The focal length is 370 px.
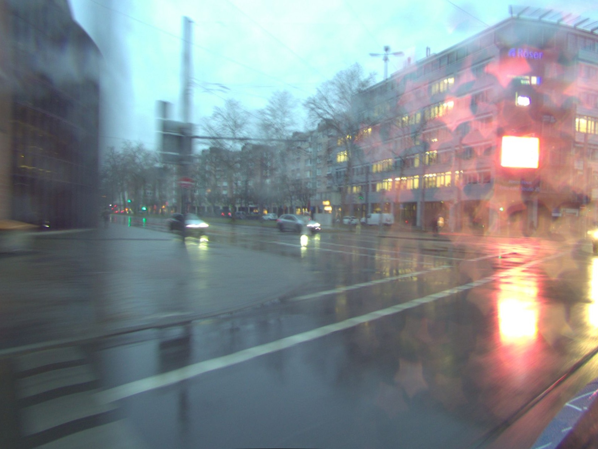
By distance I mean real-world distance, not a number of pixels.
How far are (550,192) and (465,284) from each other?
156 ft

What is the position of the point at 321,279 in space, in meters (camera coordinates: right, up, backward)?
(0.55, -1.33, -9.44)

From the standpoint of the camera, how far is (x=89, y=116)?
5208 mm

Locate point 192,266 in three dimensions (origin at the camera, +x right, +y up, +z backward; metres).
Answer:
(-3.05, -1.16, -10.43)

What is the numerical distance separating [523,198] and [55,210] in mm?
50376

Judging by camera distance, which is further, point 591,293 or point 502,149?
point 502,149

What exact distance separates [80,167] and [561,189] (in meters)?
51.0

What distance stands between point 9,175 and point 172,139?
7.49 m

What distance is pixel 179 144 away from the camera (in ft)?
64.5

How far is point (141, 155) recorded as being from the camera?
74.0 metres

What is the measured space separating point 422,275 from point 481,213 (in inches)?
1785

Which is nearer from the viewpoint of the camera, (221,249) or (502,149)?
(221,249)

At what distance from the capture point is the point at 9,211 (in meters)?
15.9

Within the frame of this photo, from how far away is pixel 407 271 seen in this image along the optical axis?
10995mm

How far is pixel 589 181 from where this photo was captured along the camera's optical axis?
144 ft

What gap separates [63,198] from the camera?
777 inches

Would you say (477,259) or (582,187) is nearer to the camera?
(477,259)

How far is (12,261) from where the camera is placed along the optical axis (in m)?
9.62

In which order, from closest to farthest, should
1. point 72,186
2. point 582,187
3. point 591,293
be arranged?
point 591,293 < point 72,186 < point 582,187

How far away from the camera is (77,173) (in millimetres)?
21327

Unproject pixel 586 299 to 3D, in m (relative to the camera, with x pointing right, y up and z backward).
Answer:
(5.54, -1.40, -7.50)

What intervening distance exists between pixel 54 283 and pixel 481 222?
52210 mm

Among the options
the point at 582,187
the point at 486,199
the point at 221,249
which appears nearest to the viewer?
the point at 221,249
